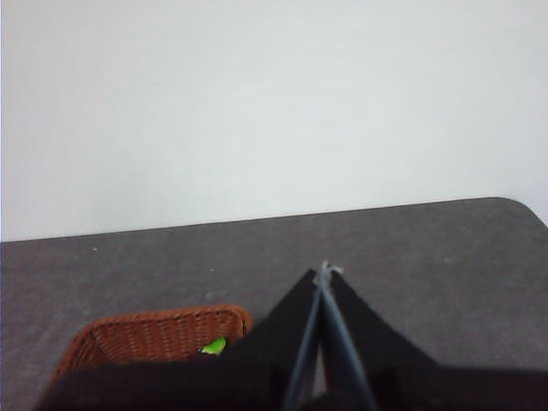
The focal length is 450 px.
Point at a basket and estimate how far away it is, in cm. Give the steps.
Pixel: (150, 337)
Endpoints: (66, 349), (252, 323)
Size in the image = √((252 − 66)² + (349 − 323)²) = 188 px
Real size ≈ 19.7 cm
Depth = focal length × real size / size in the image = 450 × 19.7 / 188 = 47.2 cm
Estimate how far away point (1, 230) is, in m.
0.769
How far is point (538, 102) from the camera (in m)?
0.746
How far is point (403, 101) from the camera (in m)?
0.726
